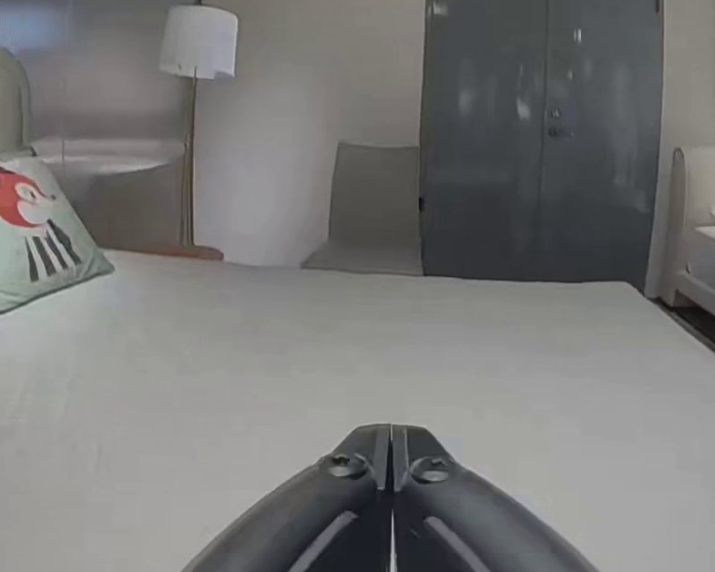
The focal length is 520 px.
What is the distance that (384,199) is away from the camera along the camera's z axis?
2163mm

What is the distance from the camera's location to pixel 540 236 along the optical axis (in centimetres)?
291.2

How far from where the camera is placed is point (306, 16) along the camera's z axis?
2707 millimetres

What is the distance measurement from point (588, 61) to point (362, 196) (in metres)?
1.645

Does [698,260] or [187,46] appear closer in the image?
[187,46]

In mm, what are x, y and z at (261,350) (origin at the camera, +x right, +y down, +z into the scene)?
(-172, 117, 923)

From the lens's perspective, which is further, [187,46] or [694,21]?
[694,21]

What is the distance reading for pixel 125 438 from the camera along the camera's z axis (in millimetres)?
617

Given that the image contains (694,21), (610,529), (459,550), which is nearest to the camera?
(459,550)

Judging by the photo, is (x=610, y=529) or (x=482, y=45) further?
(x=482, y=45)

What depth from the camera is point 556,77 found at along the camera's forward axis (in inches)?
103.88

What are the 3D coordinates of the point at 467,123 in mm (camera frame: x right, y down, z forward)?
(621, -914, 2775)

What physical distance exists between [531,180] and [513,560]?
299.4cm

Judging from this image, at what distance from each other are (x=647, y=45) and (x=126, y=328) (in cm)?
304.3

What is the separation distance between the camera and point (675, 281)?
2.684 m

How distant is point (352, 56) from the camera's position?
2.743 metres

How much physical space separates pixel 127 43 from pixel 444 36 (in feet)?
5.634

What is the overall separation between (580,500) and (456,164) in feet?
8.291

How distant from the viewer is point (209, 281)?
1300 millimetres

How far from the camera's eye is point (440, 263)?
3.014 meters

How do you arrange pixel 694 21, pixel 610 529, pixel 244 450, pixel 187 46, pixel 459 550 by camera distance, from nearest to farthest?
pixel 459 550
pixel 610 529
pixel 244 450
pixel 187 46
pixel 694 21

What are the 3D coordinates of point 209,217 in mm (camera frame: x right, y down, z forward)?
(-907, -399, 3056)

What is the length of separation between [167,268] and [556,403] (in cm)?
108.4
